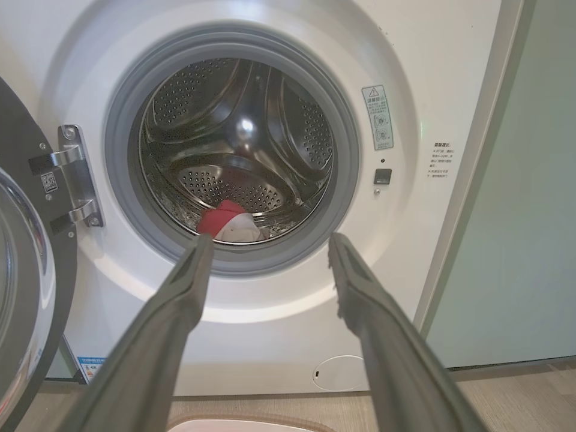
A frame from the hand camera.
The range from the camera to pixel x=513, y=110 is 15 inches.
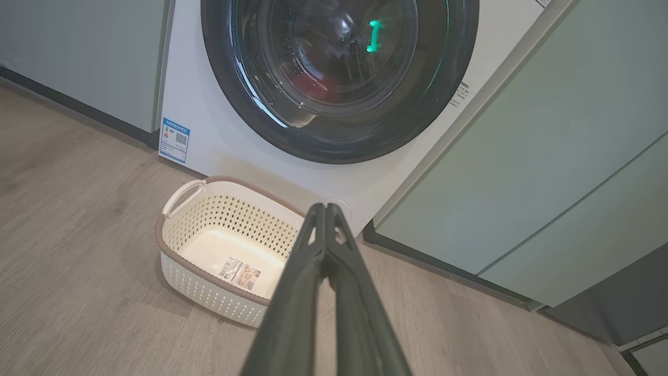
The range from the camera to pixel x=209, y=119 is 24 inches.
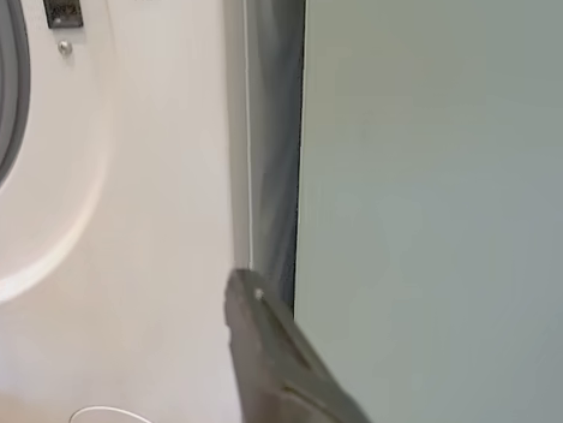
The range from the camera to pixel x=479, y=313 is 16 inches.
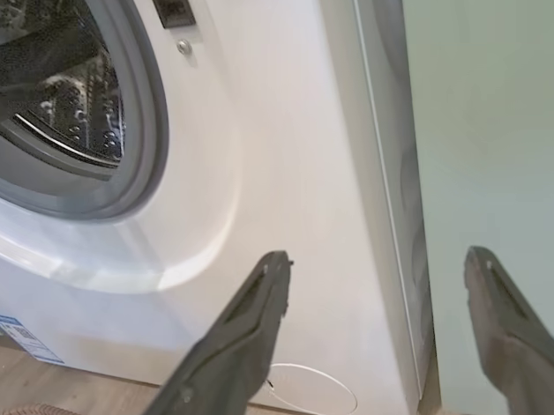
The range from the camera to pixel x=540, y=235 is 10 inches.
